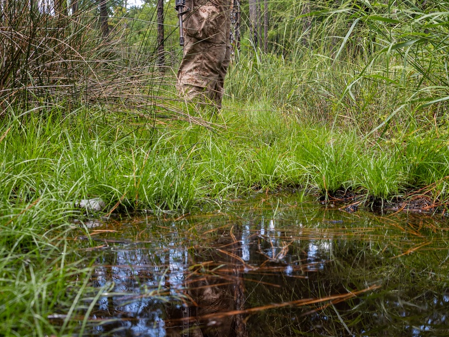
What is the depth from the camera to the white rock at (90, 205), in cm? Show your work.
Edges: (75, 205), (105, 202)
Physical span across the view ~ 11.4 cm
Span in the image = sqrt((105 - 75)**2 + (205 - 202)**2) = 30 px
Focal length ~ 490 px
Depth = focal length * physical span / span in the image = 490 * 11.4 / 30 = 186.2 cm
